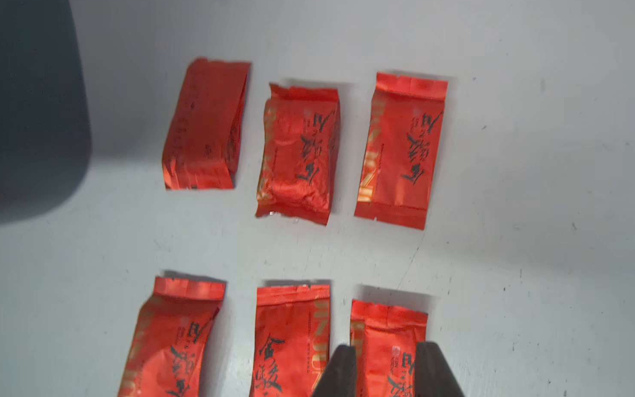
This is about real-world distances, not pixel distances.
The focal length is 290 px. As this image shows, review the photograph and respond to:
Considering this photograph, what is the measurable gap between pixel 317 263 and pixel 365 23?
191mm

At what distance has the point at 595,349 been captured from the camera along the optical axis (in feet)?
0.589

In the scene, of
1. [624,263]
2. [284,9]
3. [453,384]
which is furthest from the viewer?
[284,9]

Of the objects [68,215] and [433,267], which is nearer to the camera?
[433,267]

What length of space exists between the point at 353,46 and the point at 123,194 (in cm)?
22.3

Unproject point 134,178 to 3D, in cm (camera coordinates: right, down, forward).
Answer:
(-14.8, -1.7, 26.4)

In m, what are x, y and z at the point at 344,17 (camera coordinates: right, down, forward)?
(0.025, -0.147, 0.242)

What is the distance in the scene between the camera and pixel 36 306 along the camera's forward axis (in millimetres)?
271

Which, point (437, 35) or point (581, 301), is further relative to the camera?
point (437, 35)

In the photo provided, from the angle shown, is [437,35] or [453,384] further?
[437,35]

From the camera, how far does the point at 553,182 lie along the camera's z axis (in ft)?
0.637

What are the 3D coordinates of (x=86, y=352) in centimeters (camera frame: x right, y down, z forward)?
(-17.4, 10.9, 25.7)

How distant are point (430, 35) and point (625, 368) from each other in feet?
0.888

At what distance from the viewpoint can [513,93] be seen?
206 millimetres

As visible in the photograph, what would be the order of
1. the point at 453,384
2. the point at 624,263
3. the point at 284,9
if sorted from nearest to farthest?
the point at 453,384 < the point at 624,263 < the point at 284,9

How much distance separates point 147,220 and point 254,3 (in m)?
0.195

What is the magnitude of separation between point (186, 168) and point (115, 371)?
152 millimetres

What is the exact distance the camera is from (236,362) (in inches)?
9.09

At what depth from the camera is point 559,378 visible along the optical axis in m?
0.183

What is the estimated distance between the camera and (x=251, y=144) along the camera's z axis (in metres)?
0.247

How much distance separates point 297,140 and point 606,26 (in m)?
0.264

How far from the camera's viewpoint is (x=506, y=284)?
0.640ft

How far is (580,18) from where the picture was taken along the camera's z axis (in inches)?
7.91
